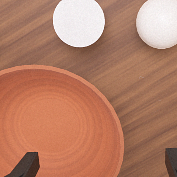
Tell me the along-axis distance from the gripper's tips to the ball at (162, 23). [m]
0.079
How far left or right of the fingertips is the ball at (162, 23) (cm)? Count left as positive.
-4.3
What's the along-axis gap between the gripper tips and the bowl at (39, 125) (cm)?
11.2
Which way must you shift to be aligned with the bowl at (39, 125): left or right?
left
